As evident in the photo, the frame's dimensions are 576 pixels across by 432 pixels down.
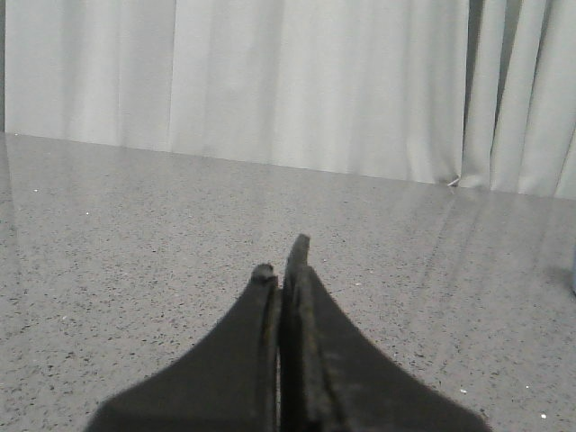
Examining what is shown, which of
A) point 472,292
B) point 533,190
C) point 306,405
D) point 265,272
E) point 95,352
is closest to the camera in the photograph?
point 306,405

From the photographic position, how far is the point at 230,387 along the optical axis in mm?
59

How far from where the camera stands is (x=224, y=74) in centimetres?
74.3

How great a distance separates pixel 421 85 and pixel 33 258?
626 millimetres

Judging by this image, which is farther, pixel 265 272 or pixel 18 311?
pixel 18 311

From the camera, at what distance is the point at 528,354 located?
311 millimetres

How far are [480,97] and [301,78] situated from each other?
0.30 meters

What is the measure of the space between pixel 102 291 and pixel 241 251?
0.13 meters

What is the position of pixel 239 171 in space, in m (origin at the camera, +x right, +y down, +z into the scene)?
(-0.081, -0.041, 0.728)

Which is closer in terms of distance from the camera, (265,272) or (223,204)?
(265,272)

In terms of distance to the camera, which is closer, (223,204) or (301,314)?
(301,314)

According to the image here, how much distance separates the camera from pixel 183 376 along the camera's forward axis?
6.2 cm

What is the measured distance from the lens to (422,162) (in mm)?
793

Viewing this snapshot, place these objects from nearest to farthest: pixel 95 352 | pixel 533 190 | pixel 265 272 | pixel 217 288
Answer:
pixel 265 272
pixel 95 352
pixel 217 288
pixel 533 190

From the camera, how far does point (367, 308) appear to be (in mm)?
346

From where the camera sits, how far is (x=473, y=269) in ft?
1.46

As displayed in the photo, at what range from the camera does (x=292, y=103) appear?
0.76m

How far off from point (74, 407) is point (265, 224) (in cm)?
30.2

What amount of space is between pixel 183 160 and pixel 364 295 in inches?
18.71

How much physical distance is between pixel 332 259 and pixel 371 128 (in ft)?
1.32

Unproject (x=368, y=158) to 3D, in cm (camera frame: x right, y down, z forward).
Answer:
(14.3, -6.7, 79.2)

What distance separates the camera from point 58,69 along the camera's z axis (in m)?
0.74

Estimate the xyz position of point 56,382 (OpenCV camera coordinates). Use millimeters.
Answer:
(-122, 98, 234)
